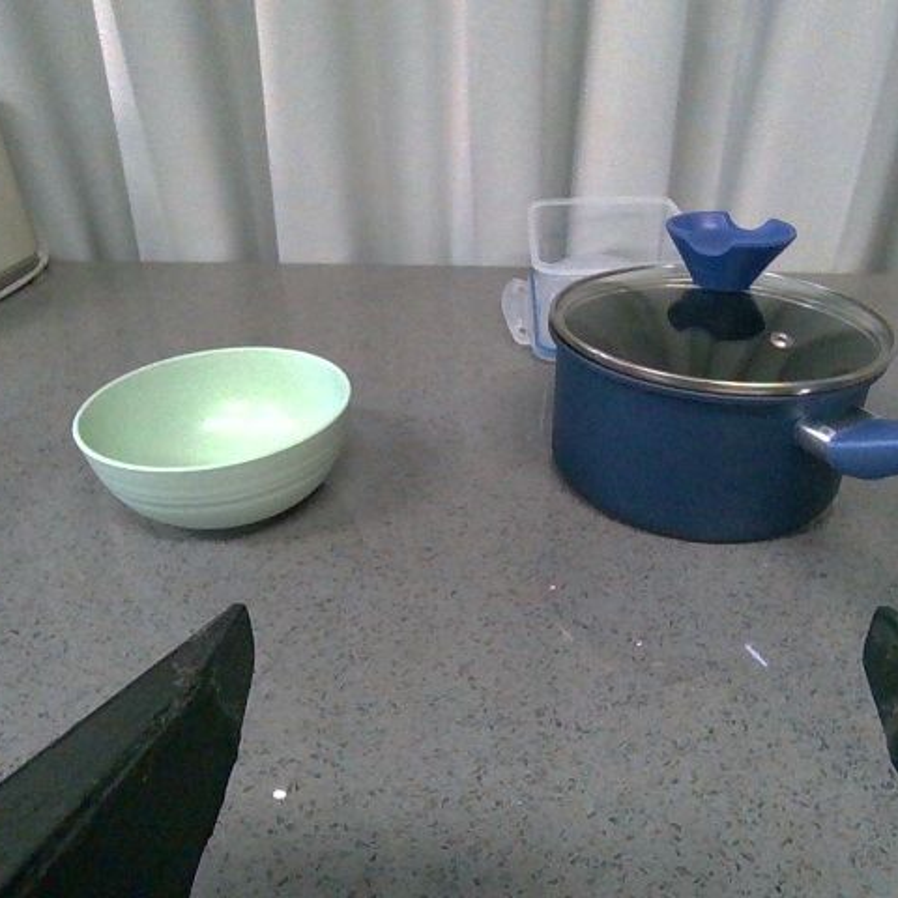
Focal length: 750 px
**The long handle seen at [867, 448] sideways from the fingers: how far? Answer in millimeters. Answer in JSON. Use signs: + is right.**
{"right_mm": 144}

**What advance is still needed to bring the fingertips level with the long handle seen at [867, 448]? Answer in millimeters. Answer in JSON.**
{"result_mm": 181}

